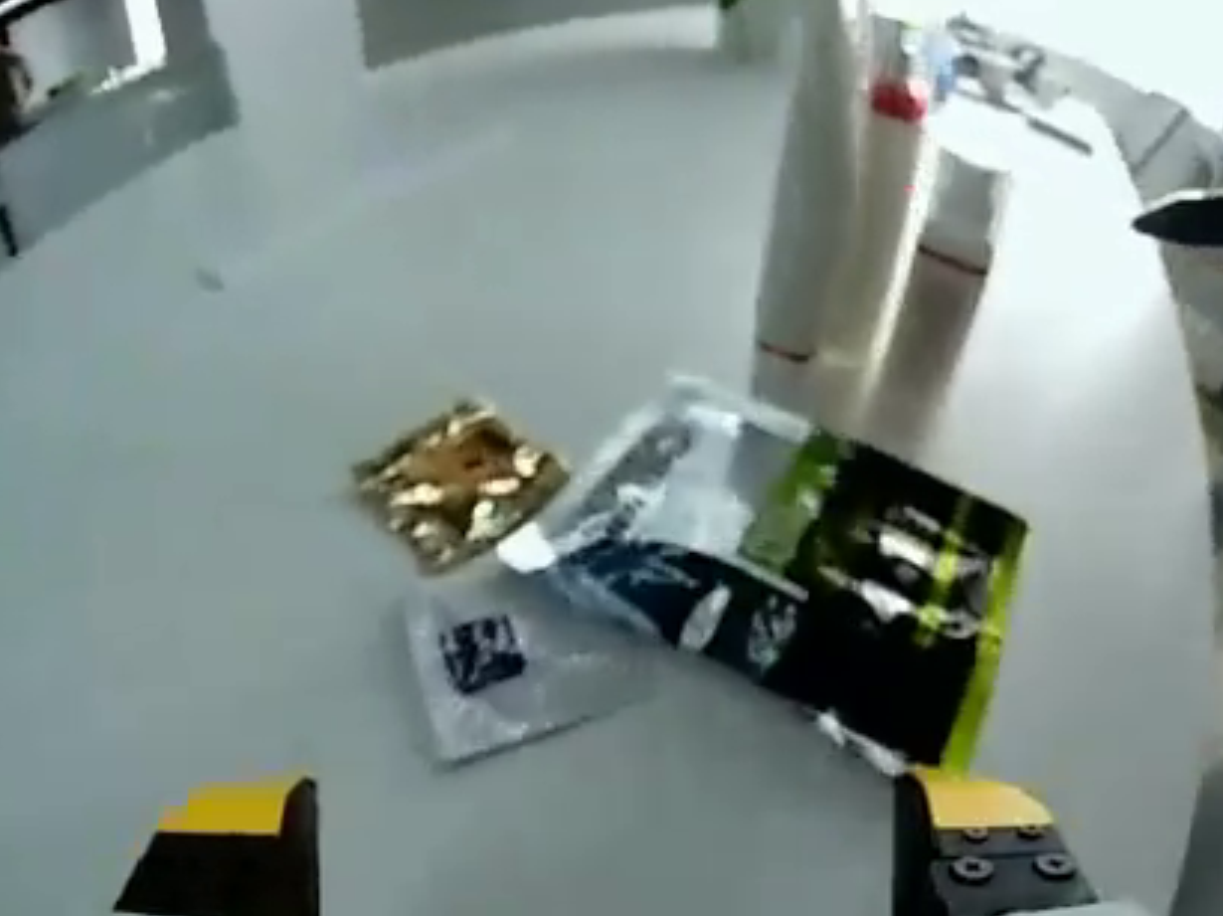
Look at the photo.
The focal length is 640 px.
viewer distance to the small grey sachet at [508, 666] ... 181 millimetres.
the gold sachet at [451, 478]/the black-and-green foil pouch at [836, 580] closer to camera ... The black-and-green foil pouch.
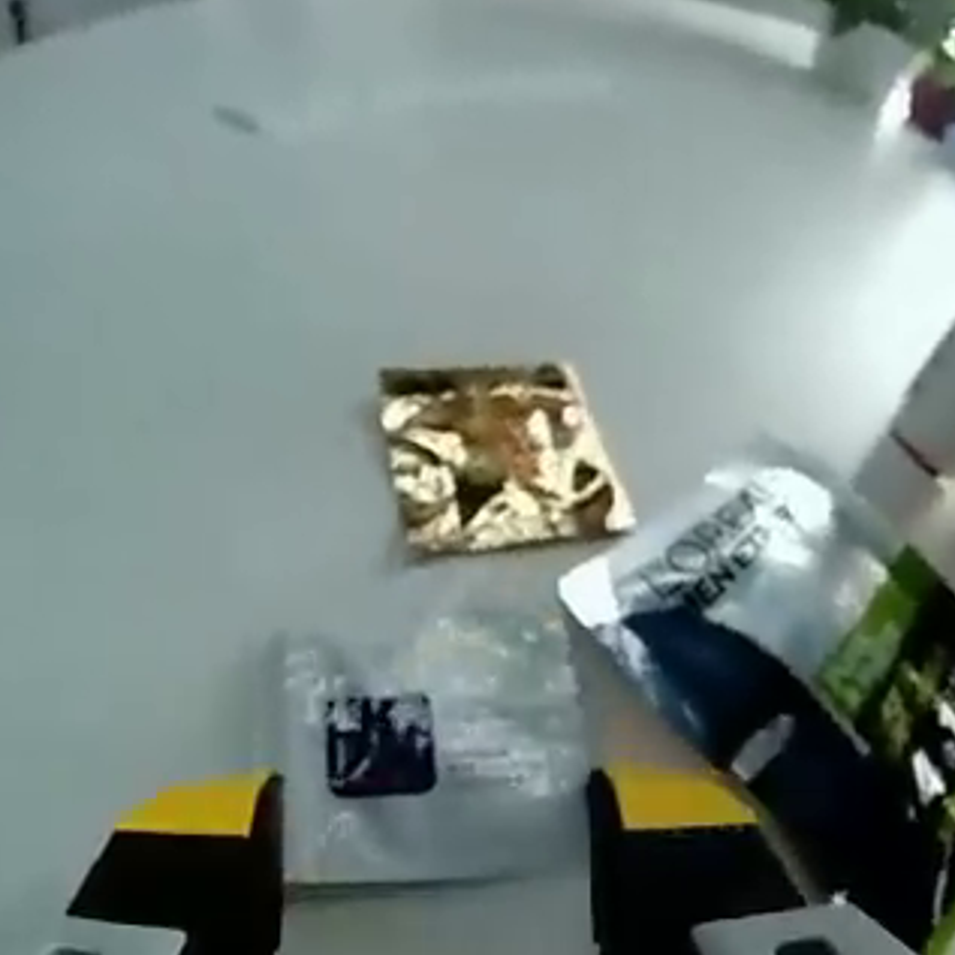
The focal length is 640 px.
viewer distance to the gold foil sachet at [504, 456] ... 180 millimetres.
